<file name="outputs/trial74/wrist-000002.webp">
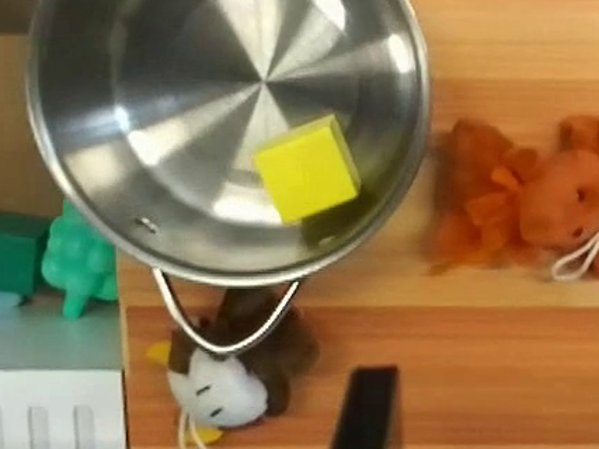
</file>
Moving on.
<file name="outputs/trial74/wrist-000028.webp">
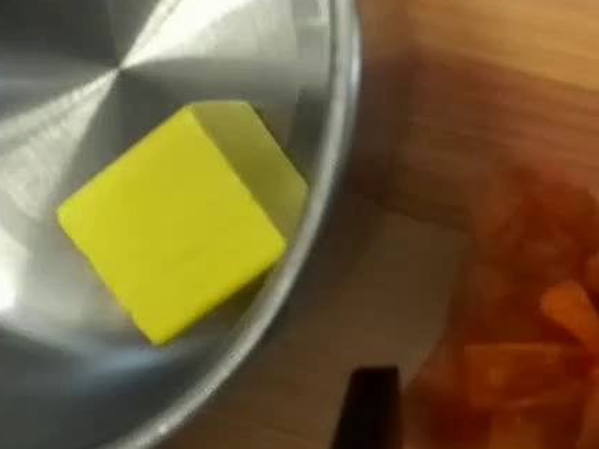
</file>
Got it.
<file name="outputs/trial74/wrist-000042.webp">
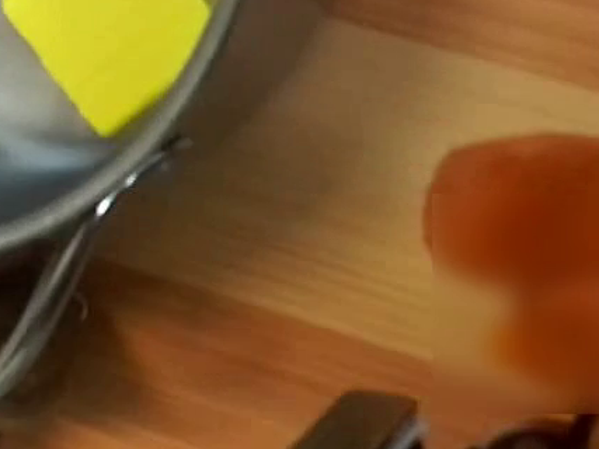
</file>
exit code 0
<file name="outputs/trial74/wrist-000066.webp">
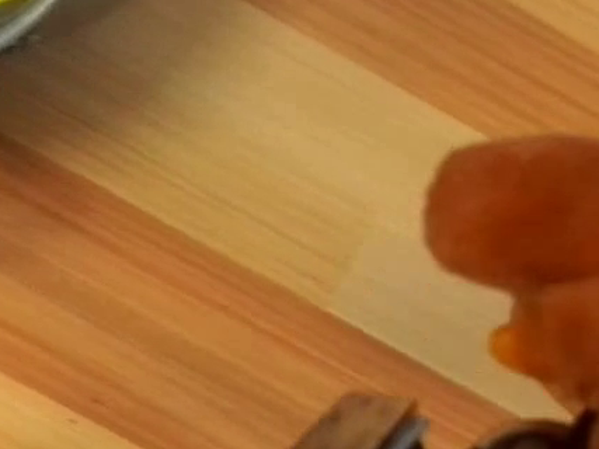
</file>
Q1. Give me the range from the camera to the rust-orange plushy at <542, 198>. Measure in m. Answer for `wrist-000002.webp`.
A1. 0.384

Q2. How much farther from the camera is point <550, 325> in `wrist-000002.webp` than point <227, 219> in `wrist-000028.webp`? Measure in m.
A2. 0.232

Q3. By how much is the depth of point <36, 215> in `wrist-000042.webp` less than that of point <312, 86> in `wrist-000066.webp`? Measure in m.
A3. 0.103

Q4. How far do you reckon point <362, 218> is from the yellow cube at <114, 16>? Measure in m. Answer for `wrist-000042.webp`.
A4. 0.061

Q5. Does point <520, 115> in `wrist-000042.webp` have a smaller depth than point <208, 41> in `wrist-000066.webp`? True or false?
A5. True

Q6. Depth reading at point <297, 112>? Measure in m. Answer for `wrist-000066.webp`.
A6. 0.277

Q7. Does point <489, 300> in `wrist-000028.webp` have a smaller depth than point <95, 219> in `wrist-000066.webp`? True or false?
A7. True

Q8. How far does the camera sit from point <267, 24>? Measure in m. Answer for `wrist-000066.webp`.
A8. 0.275

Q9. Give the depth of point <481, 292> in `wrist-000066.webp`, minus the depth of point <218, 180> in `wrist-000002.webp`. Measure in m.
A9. -0.148

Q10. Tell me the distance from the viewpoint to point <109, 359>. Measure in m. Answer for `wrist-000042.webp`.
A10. 0.248

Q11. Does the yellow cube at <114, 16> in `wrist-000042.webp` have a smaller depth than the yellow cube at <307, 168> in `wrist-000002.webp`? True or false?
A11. True

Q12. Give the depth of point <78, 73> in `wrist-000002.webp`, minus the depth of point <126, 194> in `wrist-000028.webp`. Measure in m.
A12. 0.194

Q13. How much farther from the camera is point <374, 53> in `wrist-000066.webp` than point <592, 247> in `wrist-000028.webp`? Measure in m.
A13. 0.087

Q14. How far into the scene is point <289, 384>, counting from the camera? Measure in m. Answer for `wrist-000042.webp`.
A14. 0.232

